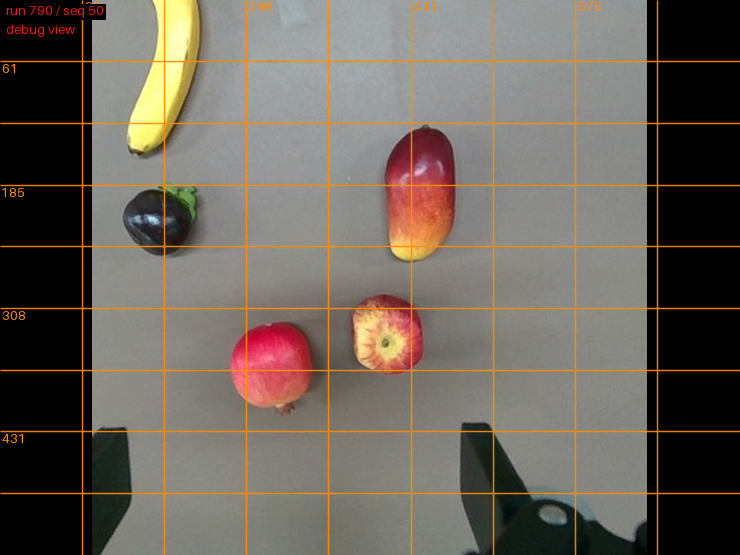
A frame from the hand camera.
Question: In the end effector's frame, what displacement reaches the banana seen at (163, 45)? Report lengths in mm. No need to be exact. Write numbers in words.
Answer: One hundred forty-one millimetres to the left, then one hundred ninety-one millimetres up, then three hundred fifty millimetres forward.

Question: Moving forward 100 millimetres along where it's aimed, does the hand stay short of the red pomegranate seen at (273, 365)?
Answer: Yes.

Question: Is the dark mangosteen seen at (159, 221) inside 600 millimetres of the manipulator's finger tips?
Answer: Yes.

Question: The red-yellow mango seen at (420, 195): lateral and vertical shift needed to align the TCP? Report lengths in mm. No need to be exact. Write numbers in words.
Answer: Eighty-five millimetres to the right, then sixty millimetres up.

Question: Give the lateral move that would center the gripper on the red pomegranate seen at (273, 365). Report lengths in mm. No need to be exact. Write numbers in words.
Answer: Forty-four millimetres to the left.

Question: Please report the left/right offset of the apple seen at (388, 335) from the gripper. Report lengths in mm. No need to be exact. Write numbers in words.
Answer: Fifty-eight millimetres to the right.

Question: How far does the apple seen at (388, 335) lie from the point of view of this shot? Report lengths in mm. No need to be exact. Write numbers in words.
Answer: Four hundred ninety-eight millimetres.

